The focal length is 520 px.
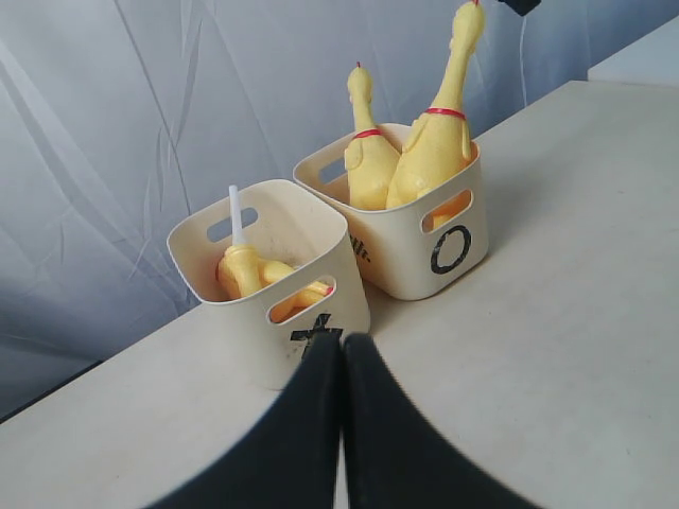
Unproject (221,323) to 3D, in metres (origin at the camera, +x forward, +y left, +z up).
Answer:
(0.535, 0.120, -0.095)

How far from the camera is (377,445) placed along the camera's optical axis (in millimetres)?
73

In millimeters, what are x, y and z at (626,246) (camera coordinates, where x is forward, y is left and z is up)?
(622, -340, -19)

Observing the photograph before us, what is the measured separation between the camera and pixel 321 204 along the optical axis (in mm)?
621

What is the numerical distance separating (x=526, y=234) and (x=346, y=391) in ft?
2.139

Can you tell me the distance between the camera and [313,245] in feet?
2.391

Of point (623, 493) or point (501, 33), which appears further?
point (501, 33)

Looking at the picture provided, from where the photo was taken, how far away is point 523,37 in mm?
1069

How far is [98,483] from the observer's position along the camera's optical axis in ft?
1.839

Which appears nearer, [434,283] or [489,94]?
[434,283]

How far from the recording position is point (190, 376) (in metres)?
0.658

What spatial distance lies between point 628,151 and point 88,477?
83.7 cm

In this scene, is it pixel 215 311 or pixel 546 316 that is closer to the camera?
pixel 215 311

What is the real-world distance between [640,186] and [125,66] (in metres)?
0.735

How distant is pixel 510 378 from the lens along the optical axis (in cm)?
51.5

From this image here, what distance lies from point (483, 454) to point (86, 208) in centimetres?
65.7

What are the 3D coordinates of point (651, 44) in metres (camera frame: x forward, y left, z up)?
(1.052, -0.625, 0.372)

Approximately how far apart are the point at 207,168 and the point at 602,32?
912 millimetres

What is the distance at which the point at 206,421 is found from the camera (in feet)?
1.925

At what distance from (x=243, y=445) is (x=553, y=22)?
1203 millimetres

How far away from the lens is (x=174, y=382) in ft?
2.157

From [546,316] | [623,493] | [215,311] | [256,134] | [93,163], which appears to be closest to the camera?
[623,493]

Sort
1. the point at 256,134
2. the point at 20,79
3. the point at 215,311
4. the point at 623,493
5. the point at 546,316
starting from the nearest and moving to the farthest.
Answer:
the point at 623,493 < the point at 215,311 < the point at 546,316 < the point at 20,79 < the point at 256,134
